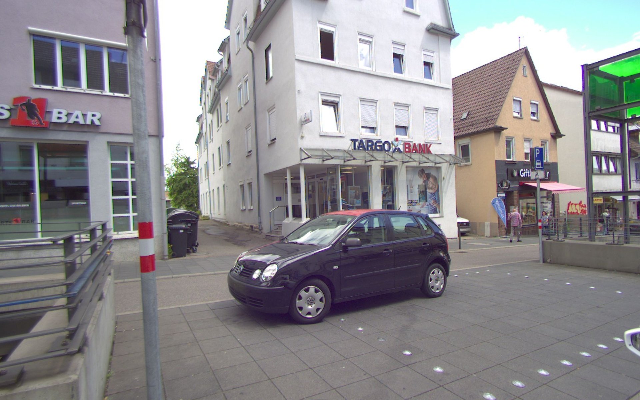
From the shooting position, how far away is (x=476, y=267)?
8230 mm

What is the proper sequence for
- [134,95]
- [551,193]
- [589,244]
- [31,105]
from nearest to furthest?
[134,95] < [589,244] < [31,105] < [551,193]

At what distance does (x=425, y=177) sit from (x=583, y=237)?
25.3ft

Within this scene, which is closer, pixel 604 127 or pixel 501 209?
pixel 501 209

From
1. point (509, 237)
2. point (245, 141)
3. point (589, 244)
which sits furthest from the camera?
point (245, 141)

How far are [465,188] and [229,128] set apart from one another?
1588cm

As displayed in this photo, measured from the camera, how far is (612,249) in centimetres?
807

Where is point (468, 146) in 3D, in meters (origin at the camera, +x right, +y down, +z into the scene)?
(9.42, -3.43, 21.11)

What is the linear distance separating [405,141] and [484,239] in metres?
6.50

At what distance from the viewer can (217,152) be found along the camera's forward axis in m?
27.6

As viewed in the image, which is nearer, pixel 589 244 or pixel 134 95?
pixel 134 95

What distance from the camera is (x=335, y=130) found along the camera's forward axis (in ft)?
46.0

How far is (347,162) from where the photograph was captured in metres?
14.5

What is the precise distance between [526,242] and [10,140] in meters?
20.5

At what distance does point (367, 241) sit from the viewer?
5628 mm

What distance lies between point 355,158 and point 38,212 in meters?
11.1

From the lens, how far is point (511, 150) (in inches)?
821

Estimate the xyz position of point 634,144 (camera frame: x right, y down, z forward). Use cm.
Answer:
(2934, -524, 3090)

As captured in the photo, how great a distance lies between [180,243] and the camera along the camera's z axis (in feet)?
36.9

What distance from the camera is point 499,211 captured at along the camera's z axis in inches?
775

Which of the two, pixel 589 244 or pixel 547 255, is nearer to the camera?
pixel 589 244

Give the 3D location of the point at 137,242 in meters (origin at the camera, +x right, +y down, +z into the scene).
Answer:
(-5.83, 1.22, 10.32)

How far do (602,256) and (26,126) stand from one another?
15.6 metres
